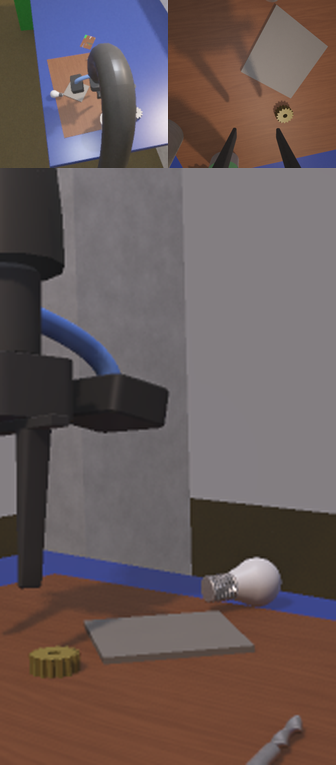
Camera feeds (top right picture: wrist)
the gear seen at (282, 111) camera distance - 0.129 m
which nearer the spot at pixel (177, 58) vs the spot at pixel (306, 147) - the spot at pixel (177, 58)
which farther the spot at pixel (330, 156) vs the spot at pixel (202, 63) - the spot at pixel (330, 156)
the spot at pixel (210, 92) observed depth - 0.121 m
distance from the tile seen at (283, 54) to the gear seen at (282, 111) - 0.080 m
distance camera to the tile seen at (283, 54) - 0.111 m
